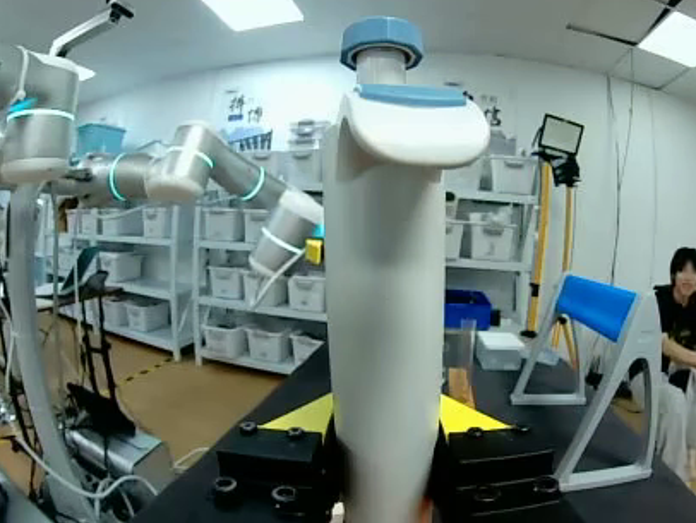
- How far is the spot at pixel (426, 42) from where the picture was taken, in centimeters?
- 243.6cm
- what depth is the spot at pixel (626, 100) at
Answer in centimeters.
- 217.3cm
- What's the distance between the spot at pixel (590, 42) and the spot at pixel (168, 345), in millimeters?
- 4067mm
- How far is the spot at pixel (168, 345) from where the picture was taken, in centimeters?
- 270.7cm
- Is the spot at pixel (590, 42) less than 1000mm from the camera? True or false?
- false
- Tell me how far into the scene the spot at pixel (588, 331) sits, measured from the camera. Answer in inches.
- 93.6in
